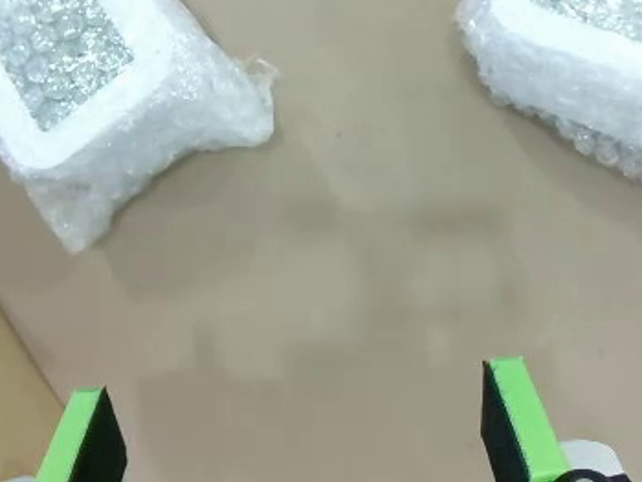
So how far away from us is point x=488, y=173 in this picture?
0.244 meters.
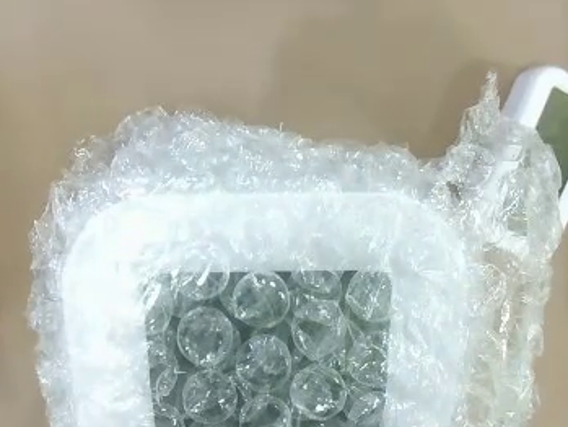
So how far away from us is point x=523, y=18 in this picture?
0.421 meters.
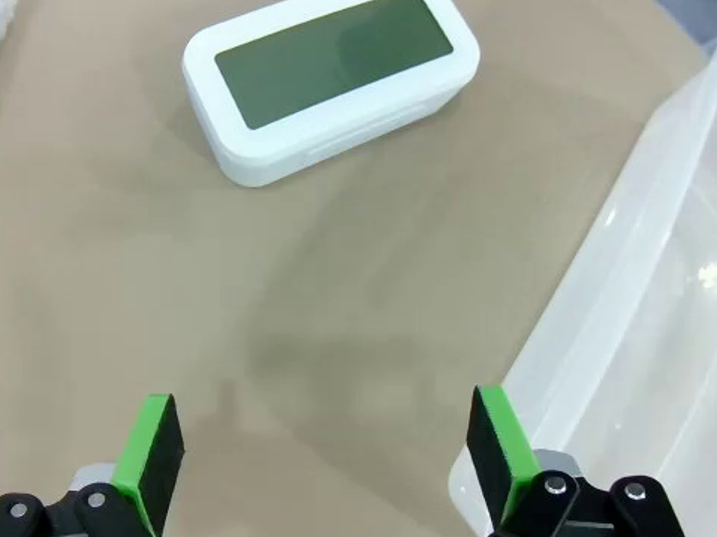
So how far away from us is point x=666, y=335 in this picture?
0.316 meters.
